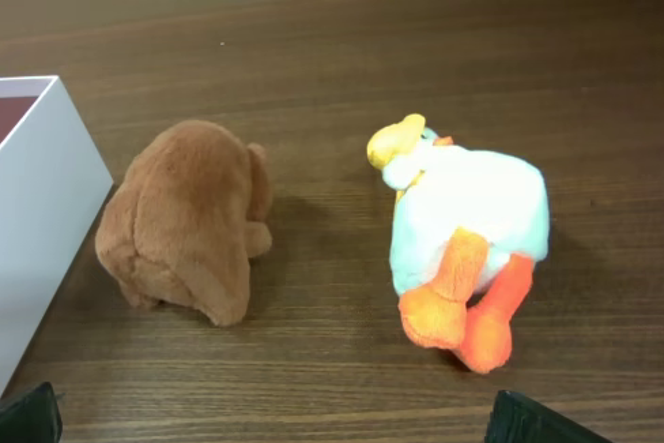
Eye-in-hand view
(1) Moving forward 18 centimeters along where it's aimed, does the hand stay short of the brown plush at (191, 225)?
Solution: No.
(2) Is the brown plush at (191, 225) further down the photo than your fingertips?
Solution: No.
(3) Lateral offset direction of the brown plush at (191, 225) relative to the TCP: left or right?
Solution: Left.
